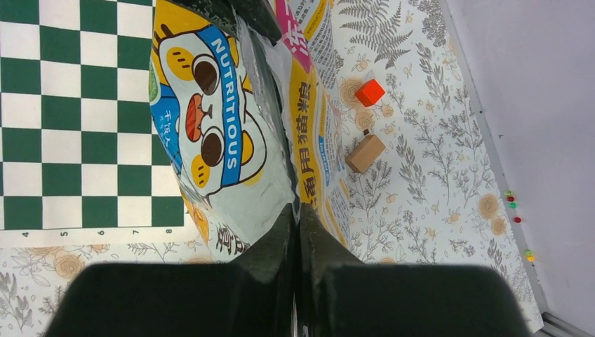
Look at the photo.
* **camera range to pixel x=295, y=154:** 14.2 cm
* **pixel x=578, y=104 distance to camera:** 36.3 cm
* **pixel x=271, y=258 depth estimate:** 8.2 cm
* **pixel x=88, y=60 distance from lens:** 33.9 cm
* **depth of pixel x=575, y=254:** 45.7 cm
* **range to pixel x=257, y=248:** 9.0 cm
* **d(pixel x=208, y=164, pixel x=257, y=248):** 12.4 cm
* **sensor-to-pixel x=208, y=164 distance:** 20.2 cm
